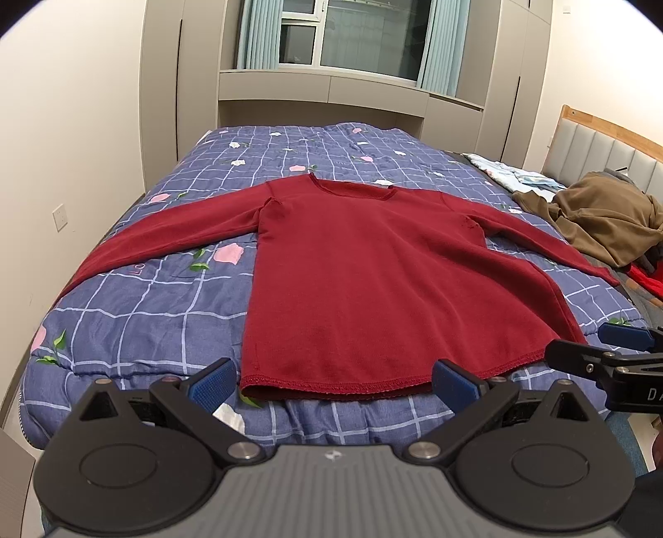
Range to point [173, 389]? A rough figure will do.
8 cm.

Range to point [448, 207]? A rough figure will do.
60 cm.

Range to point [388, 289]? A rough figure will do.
33 cm.

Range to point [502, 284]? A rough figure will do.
36 cm.

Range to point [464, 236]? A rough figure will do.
49 cm.

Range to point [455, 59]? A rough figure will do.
189 cm.

